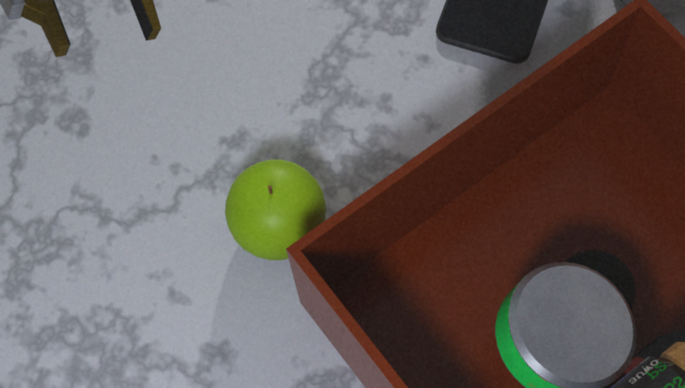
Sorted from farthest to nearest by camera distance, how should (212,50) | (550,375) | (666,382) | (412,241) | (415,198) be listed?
(212,50) → (412,241) → (415,198) → (550,375) → (666,382)

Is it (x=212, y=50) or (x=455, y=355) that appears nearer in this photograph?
(x=455, y=355)

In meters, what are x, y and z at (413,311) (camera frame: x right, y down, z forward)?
(0.052, 0.085, 0.784)

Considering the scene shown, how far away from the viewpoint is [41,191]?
2.736ft

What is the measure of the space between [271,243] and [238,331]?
76 millimetres

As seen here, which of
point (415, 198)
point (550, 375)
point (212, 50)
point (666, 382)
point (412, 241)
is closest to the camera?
point (666, 382)

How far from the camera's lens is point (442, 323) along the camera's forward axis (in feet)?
2.558

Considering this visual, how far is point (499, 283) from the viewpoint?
0.789 m

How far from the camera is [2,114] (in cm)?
86.0

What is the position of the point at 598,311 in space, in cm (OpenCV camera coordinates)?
(16.2, 7.5, 68.8)

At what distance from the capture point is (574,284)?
2.273 feet

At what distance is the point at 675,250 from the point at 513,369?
0.186 meters

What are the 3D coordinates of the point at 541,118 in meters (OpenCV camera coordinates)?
(0.146, -0.055, 0.795)

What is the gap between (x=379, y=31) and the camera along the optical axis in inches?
34.48

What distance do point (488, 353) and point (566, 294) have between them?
0.103m

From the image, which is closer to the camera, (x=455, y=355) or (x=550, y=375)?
(x=550, y=375)

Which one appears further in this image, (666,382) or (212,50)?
(212,50)

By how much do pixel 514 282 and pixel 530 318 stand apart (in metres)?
0.114

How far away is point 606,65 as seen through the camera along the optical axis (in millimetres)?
795

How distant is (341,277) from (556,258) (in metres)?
0.159

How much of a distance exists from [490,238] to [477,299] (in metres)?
0.048

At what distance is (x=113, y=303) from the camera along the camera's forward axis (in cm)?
79.8

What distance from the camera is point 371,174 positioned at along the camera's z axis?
829mm
